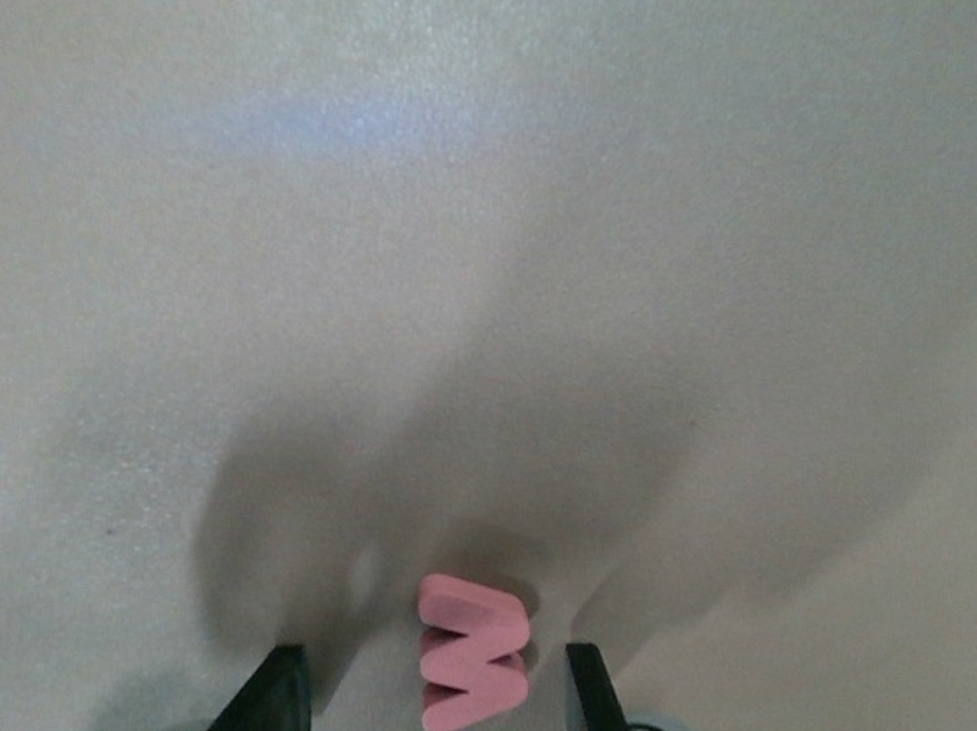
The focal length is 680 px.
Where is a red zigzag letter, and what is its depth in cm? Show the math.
Location: (474, 674)
Endpoints: (421, 655), (515, 652)
Size in pixels = sqrt((515 - 421)^2 + (655 - 652)^2) = 94 px
Physical size ≈ 2.0 cm
Distance = focal length * physical size / size in pixels = 680 * 2.0 / 94 = 14.5 cm
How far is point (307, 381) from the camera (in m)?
0.135
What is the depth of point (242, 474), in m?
0.139
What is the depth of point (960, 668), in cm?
16.9
